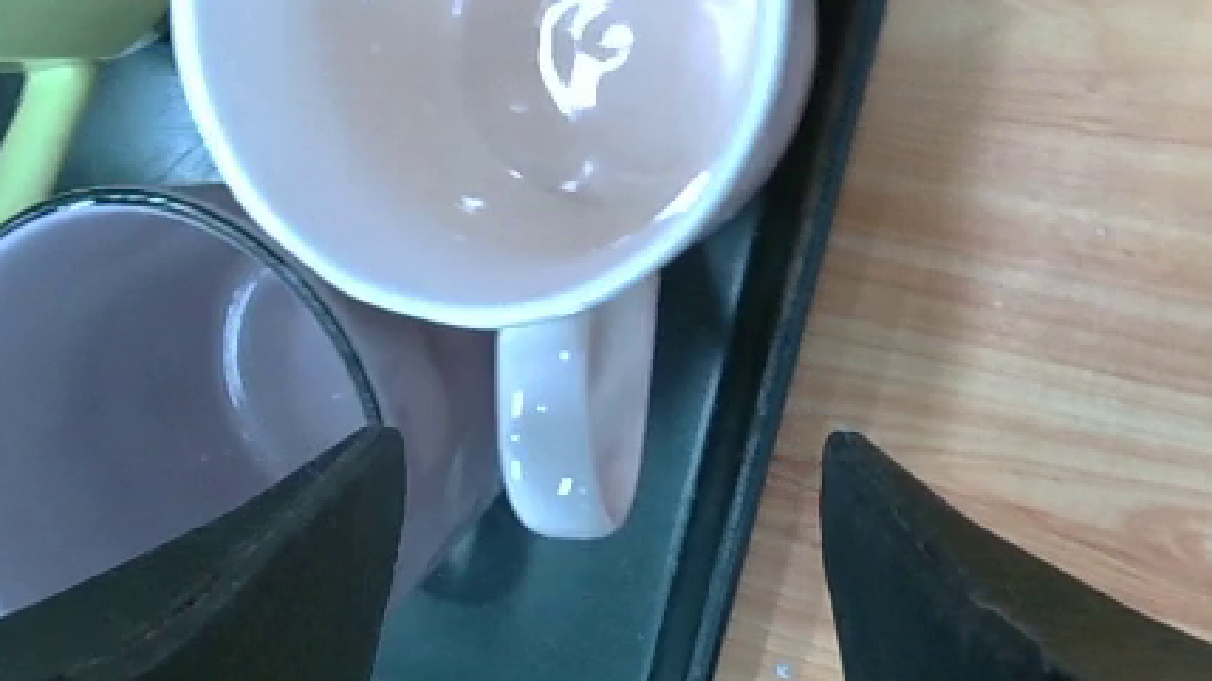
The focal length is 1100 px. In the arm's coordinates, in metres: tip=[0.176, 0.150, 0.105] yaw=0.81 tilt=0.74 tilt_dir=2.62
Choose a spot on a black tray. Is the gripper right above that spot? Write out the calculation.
Black tray: at (541, 679)
Going straight down, the gripper lands at: (714, 344)
Gap right in the picture ≈ -0.042 m
Gap up in the picture ≈ -0.084 m
Picture right, in the arm's axes = (cos(yaw), sin(yaw)) = (cos(0.81), sin(0.81)) = (0.689, 0.724)
Picture up, in the arm's axes = (-sin(yaw), cos(yaw)) = (-0.724, 0.689)
Move = gap right × picture right + gap up × picture up = -0.042 × (0.689, 0.724) + (-0.084) × (-0.724, 0.689) = (0.032, -0.088) m
Target = tip + move = (0.176, 0.150) + (0.032, -0.088) = (0.208, 0.062) m
Length of the move = √(0.032² + (-0.088)²) = 0.094 m
Lined up (within 0.02 m)? 0.094 ≥ 0.02, so no
